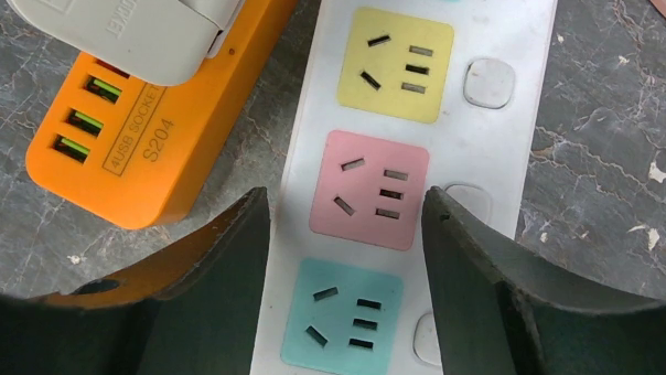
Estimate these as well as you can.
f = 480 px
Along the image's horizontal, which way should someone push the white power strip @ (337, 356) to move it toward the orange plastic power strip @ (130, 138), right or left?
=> left
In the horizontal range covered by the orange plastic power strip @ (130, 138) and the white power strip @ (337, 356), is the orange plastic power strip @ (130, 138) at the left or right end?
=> left
